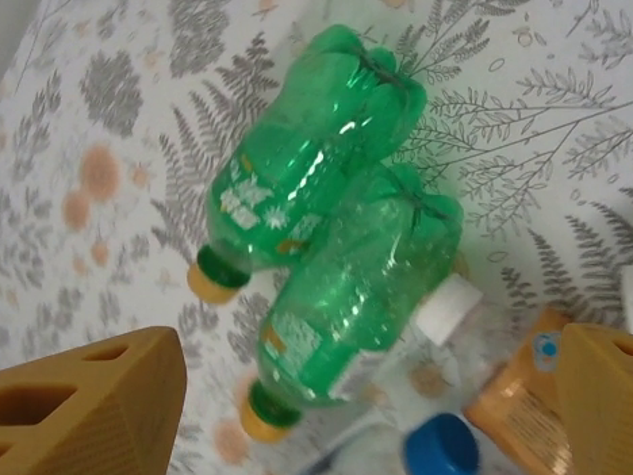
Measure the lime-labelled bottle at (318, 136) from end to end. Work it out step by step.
Actual size ≈ 16.0 cm
Endpoints: (190, 286), (390, 53)
Apparent size = √((390 − 190)² + (286 − 53)²) = 307 px
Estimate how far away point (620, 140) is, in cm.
22.5
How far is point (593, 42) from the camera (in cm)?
22.6
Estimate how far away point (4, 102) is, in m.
0.420
